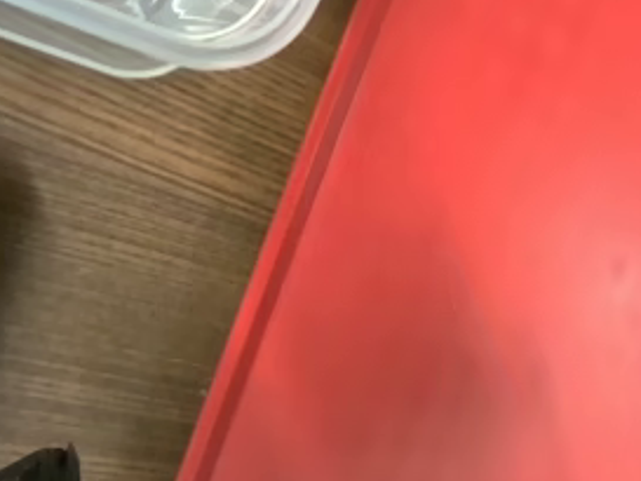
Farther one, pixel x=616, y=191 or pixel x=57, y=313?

Pixel x=616, y=191 lies farther out.

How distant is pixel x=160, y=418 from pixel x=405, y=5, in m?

I'd say 0.155 m.

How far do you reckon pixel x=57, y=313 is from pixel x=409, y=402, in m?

It's about 0.123 m.

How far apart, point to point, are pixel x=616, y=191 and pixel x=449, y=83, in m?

Just about 0.089 m.

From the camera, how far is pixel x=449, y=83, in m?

About 0.260 m from the camera.

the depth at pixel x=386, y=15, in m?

0.247 m or so.

